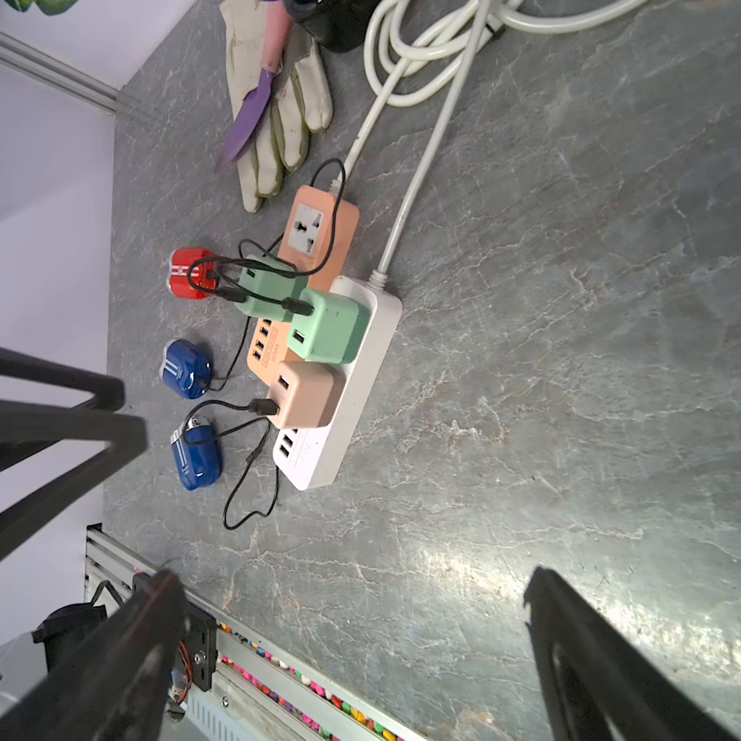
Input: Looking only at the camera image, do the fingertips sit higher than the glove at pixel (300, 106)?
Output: no
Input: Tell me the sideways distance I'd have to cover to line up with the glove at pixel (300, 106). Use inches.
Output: 2.0 in left
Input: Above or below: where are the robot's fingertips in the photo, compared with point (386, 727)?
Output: above
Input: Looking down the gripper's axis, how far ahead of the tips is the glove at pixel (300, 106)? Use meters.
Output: around 0.385 m
